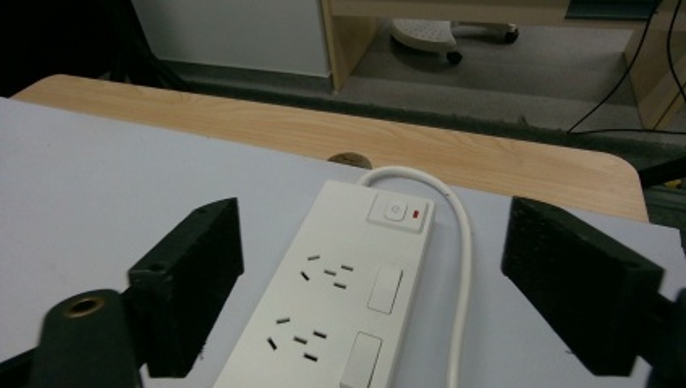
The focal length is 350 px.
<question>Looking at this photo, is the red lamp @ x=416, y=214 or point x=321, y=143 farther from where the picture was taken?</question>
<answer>The more distant is point x=321, y=143.</answer>
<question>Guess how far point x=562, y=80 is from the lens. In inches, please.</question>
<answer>Its depth is about 58.6 in.</answer>
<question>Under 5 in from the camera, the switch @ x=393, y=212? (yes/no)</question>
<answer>no</answer>
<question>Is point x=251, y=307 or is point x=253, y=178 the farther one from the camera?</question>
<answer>Point x=253, y=178 is more distant.</answer>
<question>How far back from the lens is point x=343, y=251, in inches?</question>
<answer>Estimated at 9.0 in.</answer>
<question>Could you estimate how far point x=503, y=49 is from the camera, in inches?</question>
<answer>Depth: 67.5 in.</answer>
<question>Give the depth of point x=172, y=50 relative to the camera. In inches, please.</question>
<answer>It's about 66.3 in away.</answer>
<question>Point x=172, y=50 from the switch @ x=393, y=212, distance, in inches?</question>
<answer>Best guess: 71.5 in.</answer>
